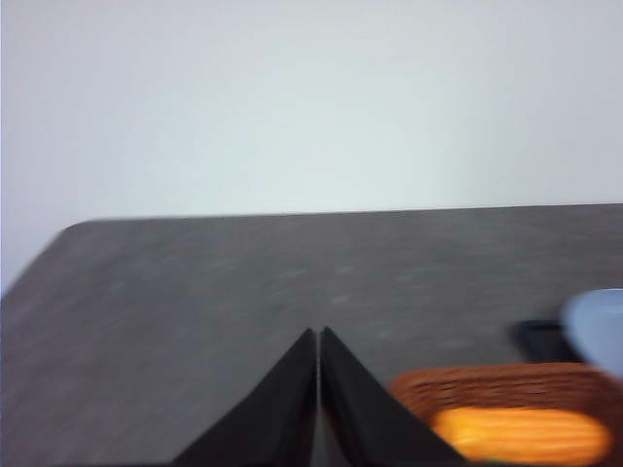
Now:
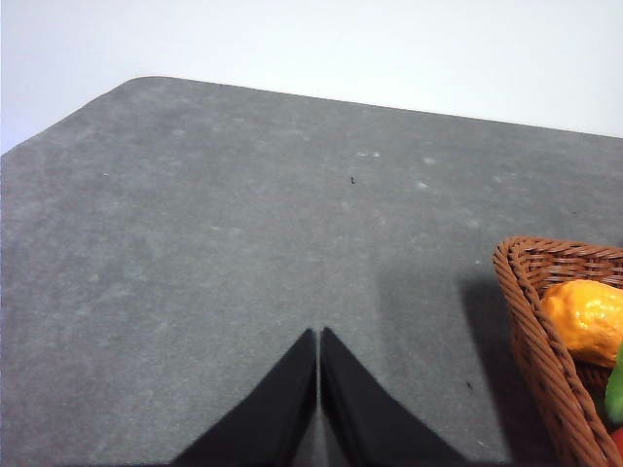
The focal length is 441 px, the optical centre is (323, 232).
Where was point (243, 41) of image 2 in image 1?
[165, 179]
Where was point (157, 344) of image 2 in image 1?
out of view
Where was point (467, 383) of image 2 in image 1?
out of view
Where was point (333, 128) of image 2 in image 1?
[258, 250]
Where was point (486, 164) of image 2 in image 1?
[392, 264]
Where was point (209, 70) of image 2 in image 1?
[137, 208]
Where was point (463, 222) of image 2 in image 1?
[376, 334]
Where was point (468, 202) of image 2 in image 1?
[379, 311]
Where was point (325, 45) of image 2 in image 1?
[240, 172]
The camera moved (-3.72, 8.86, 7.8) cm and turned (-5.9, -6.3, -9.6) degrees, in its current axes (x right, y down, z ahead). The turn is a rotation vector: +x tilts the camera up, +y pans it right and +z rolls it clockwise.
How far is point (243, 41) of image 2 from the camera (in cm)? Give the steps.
Match in image 1: (165, 179)
Lens distortion: small
Corrected for the turn = (165, 179) rotated by (5.9, 6.3, 9.6) degrees = (230, 113)
Shift in y = 113 - 41 = 72 px
Pixels from centre = 113 - 232 = -119 px
Depth = (focal length * move down - pixels from centre * move ahead) / shift = (441 * 8.86 - (-119) * 7.8) / 72 = (3907.26 - (-928.2)) / 72 = 4835.46 / 72 = 67.2 cm
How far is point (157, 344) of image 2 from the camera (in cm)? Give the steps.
Match in image 1: out of view, so can't triangulate
Depth by eye ≈ 26.6 cm
